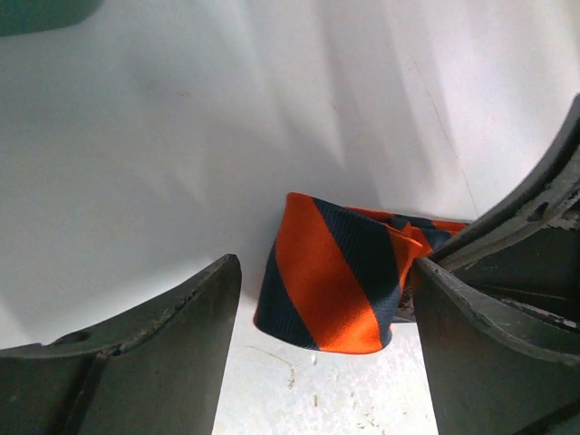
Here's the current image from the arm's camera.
> How far does the camera sit from the point at (133, 125)?
(a) 0.069m (b) 0.316m (c) 0.147m
(c)
> Estimate depth: the point at (336, 76).
(a) 0.273m (b) 0.190m (c) 0.393m (d) 0.565m
(b)
> How far apart are the point at (153, 145) and the point at (247, 55) in real space, point to point?
(a) 0.122m (b) 0.026m (c) 0.056m
(c)
> how far away is the point at (133, 125) from the point at (530, 115)
(a) 0.270m (b) 0.545m
(a)
> How far does the camera sit from the point at (247, 55)?
(a) 0.257m (b) 0.168m
(b)
> whether the point at (434, 298) is farther from the viewer than the point at (203, 220)
(a) Yes (b) No
(b)
> What's the distance from my viewpoint to the point at (153, 145)?
(a) 0.151m (b) 0.239m
(a)
